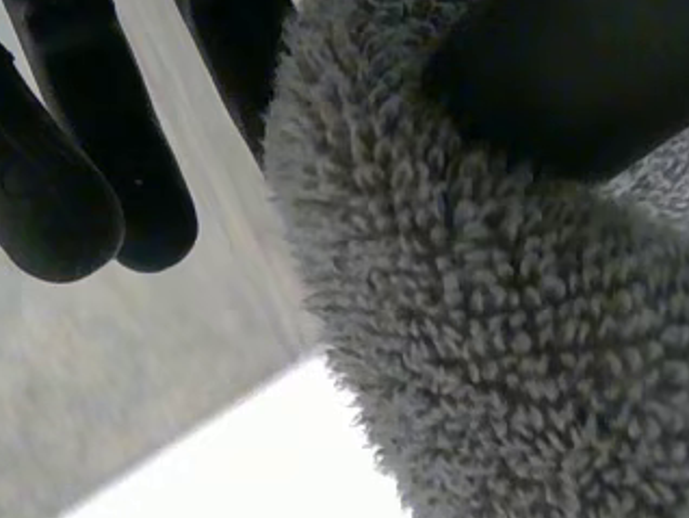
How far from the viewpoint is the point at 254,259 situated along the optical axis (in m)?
0.72

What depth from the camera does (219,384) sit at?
2.351 feet

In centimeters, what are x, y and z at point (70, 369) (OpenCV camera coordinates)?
(-21.7, 8.7, 66.0)

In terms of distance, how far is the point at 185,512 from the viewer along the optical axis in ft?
1.91

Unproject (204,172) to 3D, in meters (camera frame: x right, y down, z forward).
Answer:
(-0.115, -0.071, 0.696)

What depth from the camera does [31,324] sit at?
644 millimetres

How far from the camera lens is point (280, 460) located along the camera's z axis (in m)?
0.59

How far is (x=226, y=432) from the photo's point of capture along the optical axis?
0.68 m

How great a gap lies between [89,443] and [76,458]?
16 millimetres

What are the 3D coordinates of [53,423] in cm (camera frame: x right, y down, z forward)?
(-23.0, 13.0, 65.7)

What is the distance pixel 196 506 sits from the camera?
23.11 inches

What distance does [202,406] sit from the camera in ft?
2.33

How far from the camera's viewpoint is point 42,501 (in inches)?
25.93
